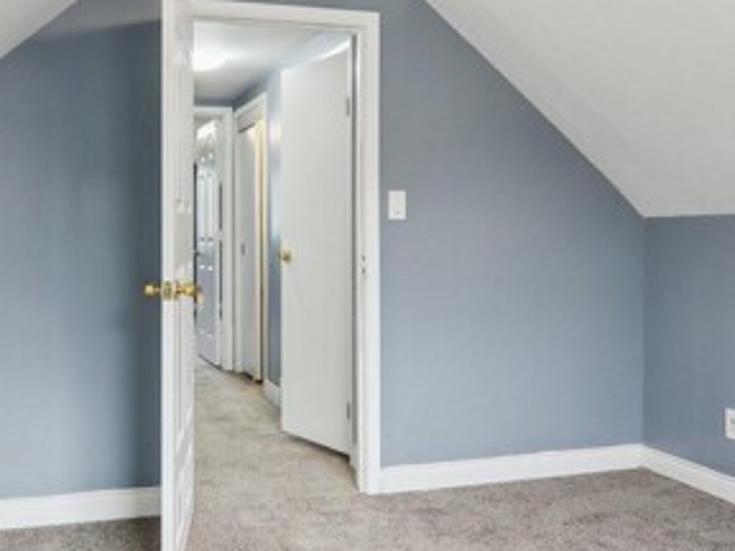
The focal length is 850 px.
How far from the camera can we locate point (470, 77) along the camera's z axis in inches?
142

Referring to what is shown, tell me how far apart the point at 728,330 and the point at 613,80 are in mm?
1091

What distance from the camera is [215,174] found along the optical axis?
7072 mm

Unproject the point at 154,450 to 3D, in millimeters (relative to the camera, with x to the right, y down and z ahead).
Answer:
(-803, 653, 3156)

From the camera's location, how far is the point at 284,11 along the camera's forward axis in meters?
3.31

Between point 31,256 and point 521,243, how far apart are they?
2.00m

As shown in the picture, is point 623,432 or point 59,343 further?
point 623,432

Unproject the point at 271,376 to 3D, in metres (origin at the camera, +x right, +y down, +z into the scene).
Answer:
(-0.63, 0.65, 5.52)

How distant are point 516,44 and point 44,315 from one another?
6.79ft

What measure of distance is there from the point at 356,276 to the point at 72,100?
133 cm

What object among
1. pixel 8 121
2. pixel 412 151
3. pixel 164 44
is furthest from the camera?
pixel 412 151

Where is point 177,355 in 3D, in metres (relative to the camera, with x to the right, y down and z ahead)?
(-0.59, 0.25, 2.61)

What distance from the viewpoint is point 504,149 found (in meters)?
3.67

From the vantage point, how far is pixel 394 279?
353 cm

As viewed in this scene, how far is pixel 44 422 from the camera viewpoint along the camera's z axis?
3.02 metres

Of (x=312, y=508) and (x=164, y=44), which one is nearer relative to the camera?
(x=164, y=44)

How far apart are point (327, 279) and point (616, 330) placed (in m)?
1.32

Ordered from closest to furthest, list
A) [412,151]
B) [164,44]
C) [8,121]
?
1. [164,44]
2. [8,121]
3. [412,151]

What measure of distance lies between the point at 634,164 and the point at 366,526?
1.80 metres

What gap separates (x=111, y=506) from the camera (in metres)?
3.10

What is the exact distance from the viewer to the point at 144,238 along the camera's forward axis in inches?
123

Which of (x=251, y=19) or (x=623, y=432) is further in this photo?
(x=623, y=432)

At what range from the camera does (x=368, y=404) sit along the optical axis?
137 inches
